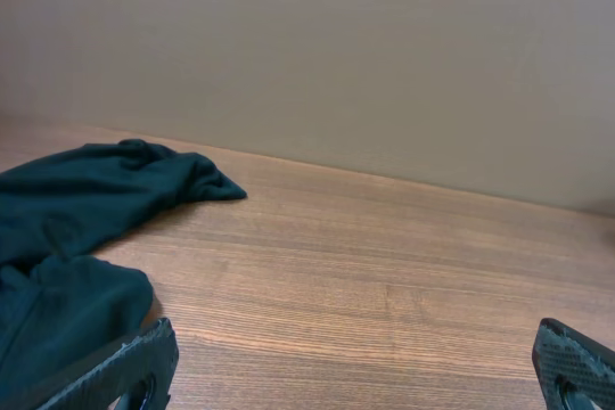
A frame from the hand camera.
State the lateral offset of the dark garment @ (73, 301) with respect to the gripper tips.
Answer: left 210 mm
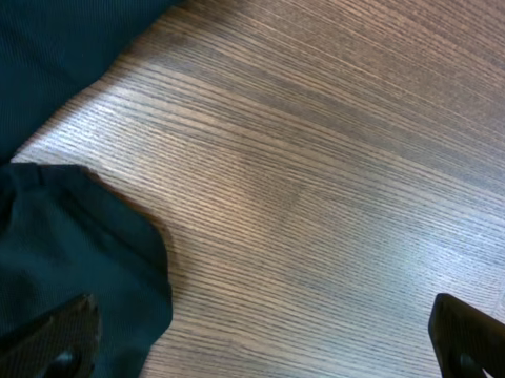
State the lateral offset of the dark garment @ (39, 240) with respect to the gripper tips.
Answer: left 91 mm
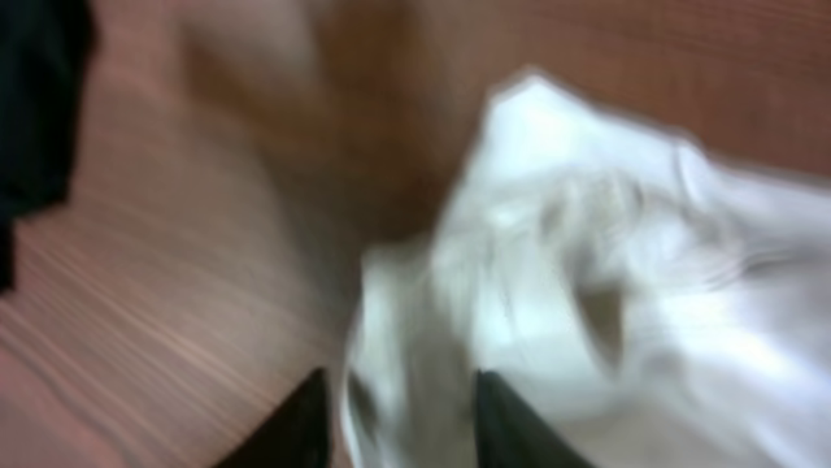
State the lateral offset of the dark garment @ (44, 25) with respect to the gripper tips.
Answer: left 232 mm
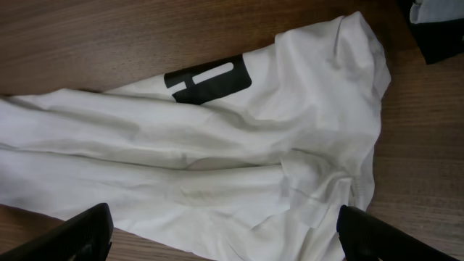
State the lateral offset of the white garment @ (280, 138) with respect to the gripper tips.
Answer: right 44 mm
